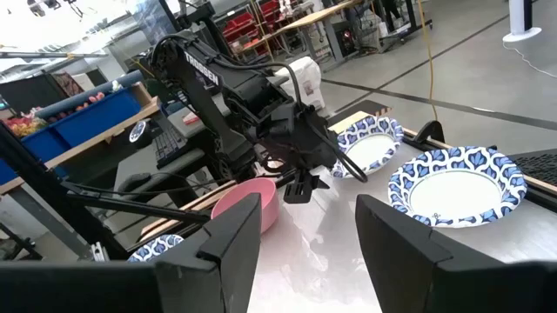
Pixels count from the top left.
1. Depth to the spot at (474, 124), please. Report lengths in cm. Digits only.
227
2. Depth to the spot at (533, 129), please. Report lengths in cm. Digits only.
194
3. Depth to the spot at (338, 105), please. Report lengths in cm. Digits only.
380
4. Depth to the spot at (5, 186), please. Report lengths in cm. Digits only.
168
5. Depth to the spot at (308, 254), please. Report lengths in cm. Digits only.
52
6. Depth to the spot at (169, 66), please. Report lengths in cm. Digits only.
58
